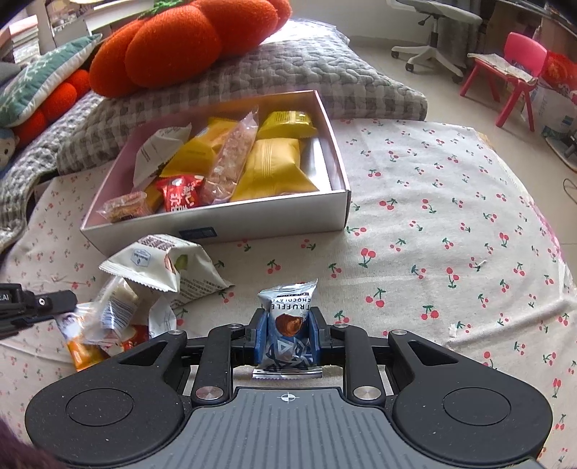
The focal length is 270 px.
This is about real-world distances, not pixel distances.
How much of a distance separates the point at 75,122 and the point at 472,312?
0.759m

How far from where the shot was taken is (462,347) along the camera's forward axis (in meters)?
0.159

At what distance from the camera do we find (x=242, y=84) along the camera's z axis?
0.319 metres

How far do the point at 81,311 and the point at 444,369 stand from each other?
243 mm

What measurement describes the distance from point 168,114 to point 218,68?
0.110 metres

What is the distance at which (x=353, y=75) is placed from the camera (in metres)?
0.314

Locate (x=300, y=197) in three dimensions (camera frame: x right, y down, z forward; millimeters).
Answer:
(8, -38, 194)

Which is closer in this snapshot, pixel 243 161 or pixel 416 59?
pixel 243 161

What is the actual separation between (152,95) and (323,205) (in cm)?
33.6

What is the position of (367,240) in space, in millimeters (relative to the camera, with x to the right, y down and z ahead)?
(66, -8, 221)

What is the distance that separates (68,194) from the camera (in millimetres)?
330

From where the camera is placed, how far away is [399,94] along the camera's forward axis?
1.042 ft

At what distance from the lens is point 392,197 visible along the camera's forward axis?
0.247m

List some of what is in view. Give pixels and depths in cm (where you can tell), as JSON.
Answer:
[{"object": "box", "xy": [252, 220], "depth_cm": 21.0}, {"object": "pink clear bag", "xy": [231, 159]}, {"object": "small brown biscuit pack", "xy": [124, 206], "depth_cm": 20.0}, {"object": "pink chair", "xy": [526, 53]}, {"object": "orange pumpkin cushion", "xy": [188, 40], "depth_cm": 24.9}, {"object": "grey checked quilt", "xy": [289, 72], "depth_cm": 31.6}]

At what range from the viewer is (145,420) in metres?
0.043

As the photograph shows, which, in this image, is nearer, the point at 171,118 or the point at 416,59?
the point at 171,118

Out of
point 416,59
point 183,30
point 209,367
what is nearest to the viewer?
point 209,367

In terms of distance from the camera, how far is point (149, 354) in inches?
2.93
